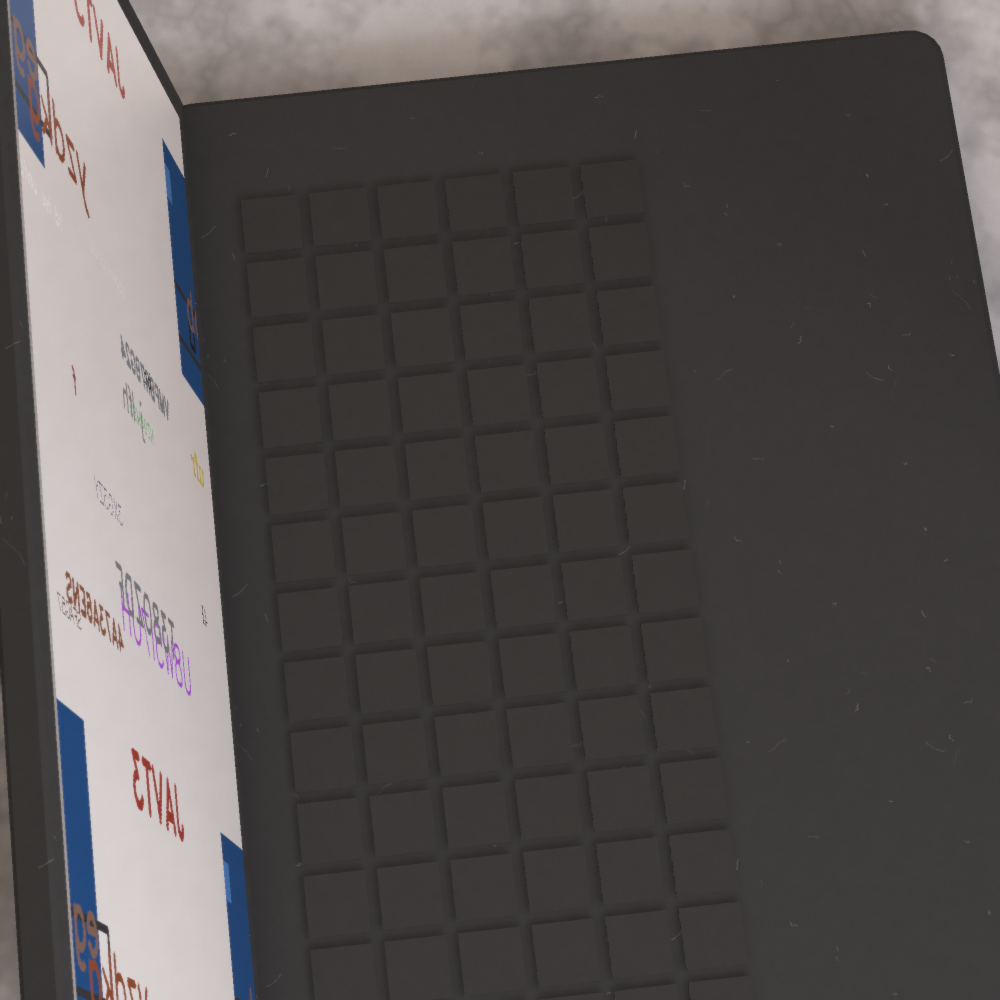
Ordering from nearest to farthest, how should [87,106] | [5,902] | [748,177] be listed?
[87,106], [5,902], [748,177]

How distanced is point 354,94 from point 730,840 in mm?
235

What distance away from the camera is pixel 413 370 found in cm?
75.4

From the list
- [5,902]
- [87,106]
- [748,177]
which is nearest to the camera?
[87,106]

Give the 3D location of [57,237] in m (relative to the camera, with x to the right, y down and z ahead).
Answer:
(-0.095, -0.056, 0.591)

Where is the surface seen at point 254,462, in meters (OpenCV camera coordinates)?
(-0.066, -0.010, 0.746)

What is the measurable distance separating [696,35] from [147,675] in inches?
11.13

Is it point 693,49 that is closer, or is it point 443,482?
point 443,482

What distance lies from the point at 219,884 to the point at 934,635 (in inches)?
7.95

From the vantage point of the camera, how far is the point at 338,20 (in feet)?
2.62

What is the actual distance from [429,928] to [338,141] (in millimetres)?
222

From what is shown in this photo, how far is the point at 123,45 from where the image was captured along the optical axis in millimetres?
699

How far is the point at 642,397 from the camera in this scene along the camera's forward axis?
75.1cm

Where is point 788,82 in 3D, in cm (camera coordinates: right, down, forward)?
(8.1, -11.8, 78.0)

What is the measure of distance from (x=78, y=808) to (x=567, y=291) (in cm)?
27.1

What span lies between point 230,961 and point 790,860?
0.487 feet

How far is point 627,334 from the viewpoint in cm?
75.6

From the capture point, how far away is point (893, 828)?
0.72 m

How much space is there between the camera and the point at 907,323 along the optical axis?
2.488 ft

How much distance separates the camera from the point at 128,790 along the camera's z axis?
584 mm

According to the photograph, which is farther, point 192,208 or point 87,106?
point 192,208

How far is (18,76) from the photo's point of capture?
1.888 feet
